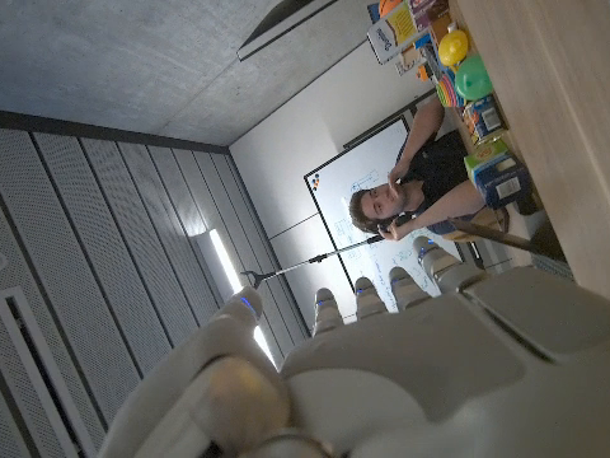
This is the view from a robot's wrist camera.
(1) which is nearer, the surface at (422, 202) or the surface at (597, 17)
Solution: the surface at (597, 17)
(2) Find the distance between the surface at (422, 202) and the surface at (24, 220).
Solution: around 1.69 m
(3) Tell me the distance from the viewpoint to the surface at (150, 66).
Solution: around 1.44 m
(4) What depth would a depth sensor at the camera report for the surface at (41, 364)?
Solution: around 1.04 m
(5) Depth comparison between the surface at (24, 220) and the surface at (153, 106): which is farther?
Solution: the surface at (153, 106)
